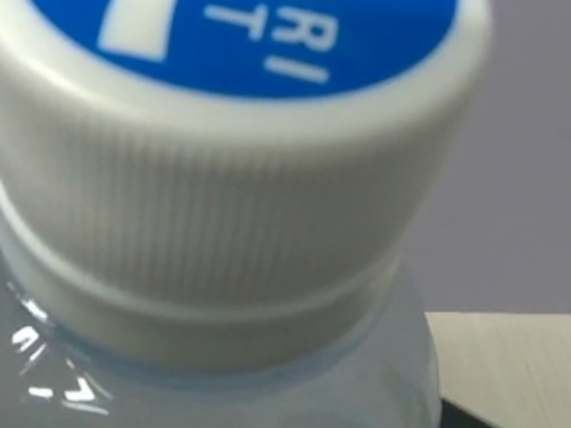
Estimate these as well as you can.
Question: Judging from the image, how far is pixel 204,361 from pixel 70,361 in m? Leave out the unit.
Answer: 0.014

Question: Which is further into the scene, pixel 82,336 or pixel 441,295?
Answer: pixel 441,295

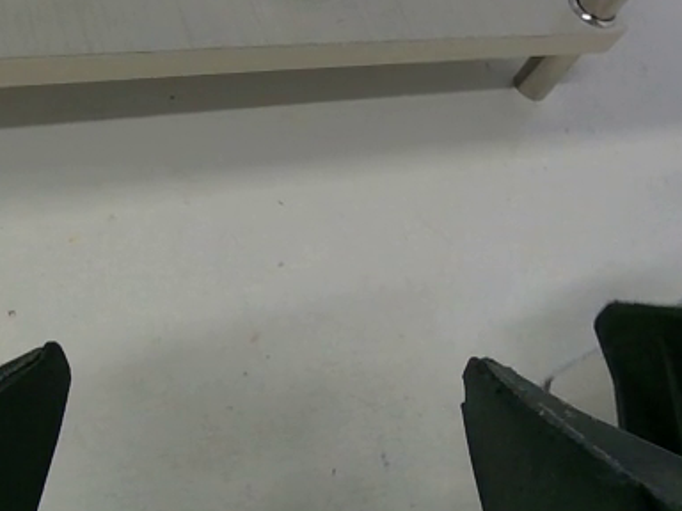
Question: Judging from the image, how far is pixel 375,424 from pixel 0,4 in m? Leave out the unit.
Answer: 0.237

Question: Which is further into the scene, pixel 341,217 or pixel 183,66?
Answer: pixel 341,217

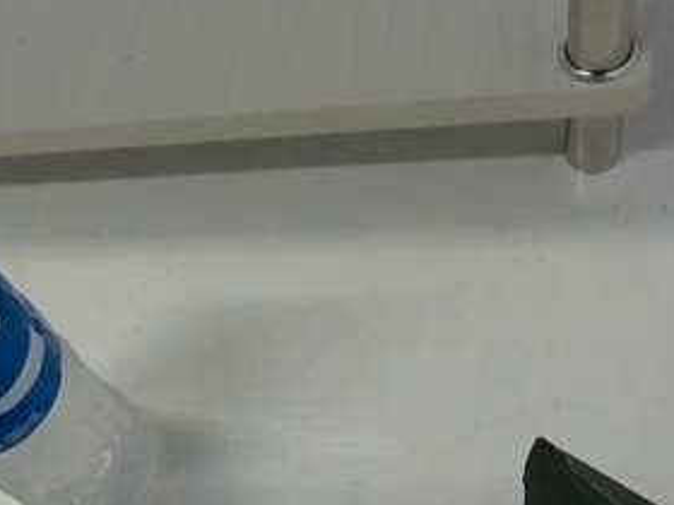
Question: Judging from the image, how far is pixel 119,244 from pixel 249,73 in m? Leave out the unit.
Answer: 0.115

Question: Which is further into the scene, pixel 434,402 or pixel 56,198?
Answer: pixel 56,198

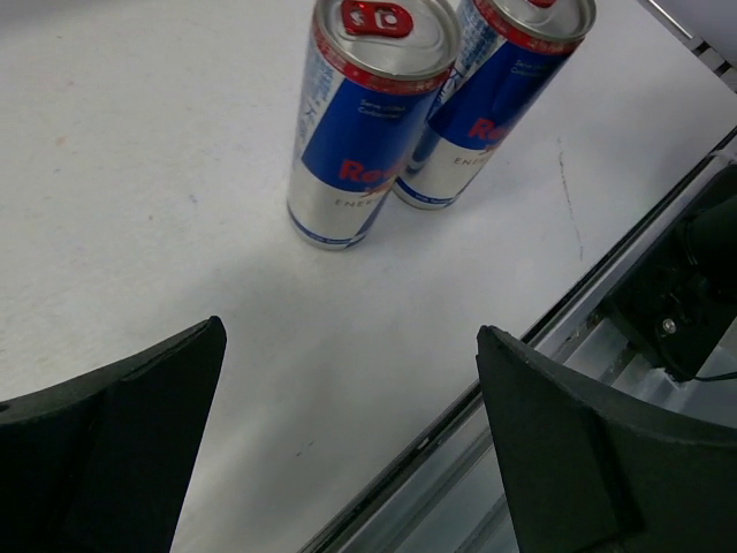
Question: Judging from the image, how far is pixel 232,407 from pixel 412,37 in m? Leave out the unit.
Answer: 0.180

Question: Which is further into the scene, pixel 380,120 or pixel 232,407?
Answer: pixel 232,407

